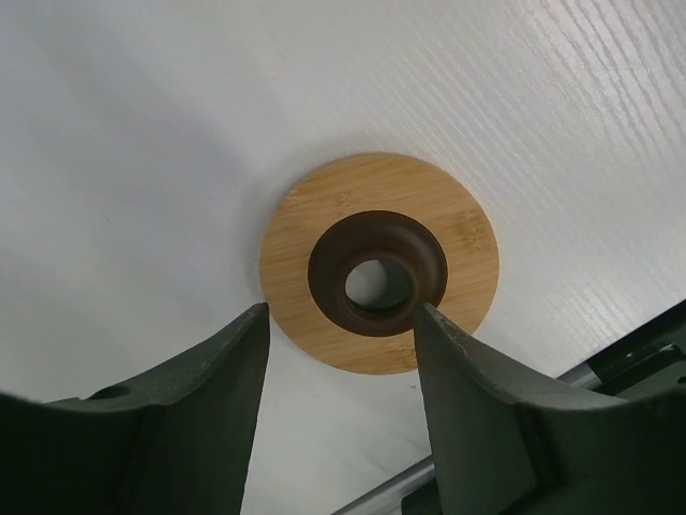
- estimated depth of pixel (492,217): 0.20 m.
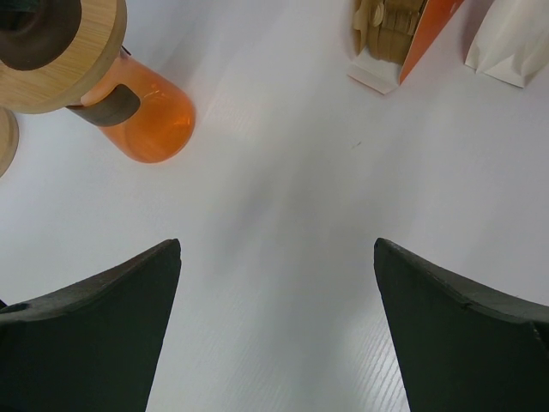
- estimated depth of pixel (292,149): 0.33 m.
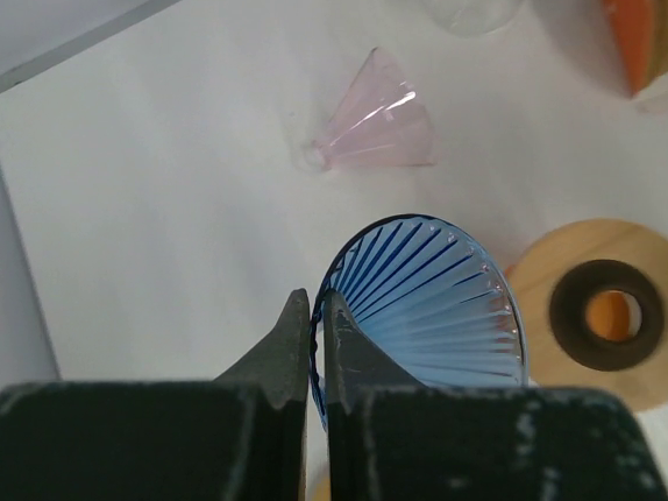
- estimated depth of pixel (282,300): 0.46 m.
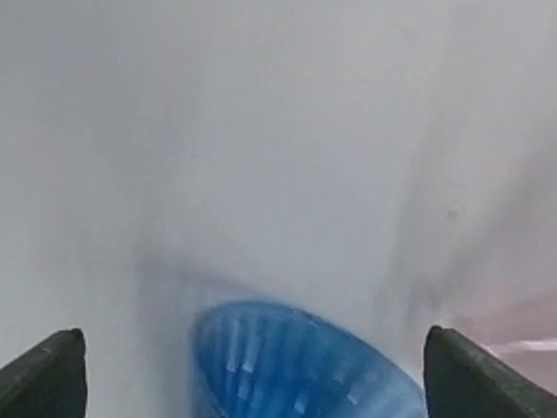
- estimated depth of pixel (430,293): 0.29 m.
